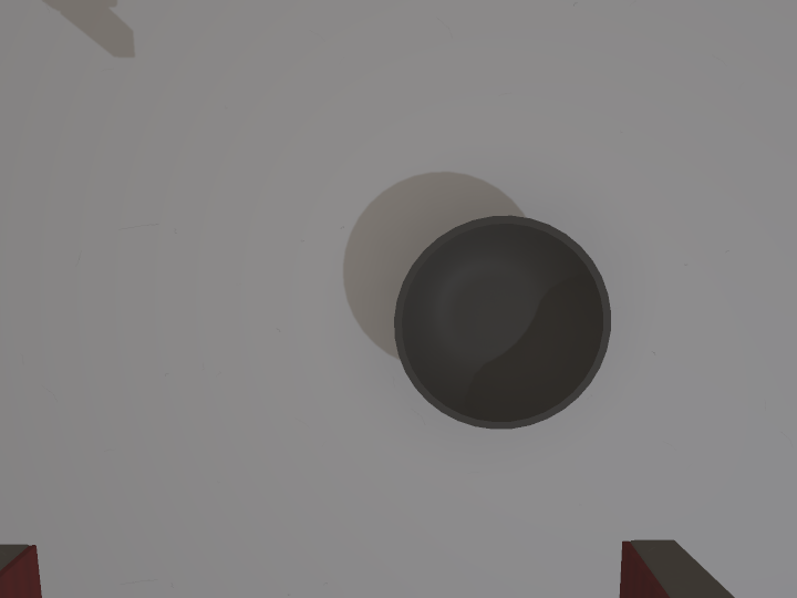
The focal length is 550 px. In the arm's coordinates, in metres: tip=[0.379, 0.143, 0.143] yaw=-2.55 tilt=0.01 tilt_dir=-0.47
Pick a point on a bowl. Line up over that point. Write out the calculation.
Bowl: at (503, 322)
Going straight down, the gripper lands at: (380, 335)
Gap right in the image ≈ 0.053 m
Gap up in the image ≈ 0.007 m
Image right, in the arm's axes = (cos(yaw), sin(yaw)) = (cos(-2.55), sin(-2.55)) = (-0.830, -0.558)
Image up, in the arm's axes = (-sin(yaw), cos(yaw)) = (0.558, -0.830)
Move = gap right × image right + gap up × image up = 0.053 × (-0.830, -0.558) + 0.007 × (0.558, -0.830) = (-0.040, -0.035) m
New position = tip + move = (0.379, 0.143) + (-0.040, -0.035) = (0.339, 0.108) m
Distance to move = √((-0.040)² + (-0.035)²) = 0.053 m
Already lined up (within 0.02 m)? 0.053 ≥ 0.02, so no
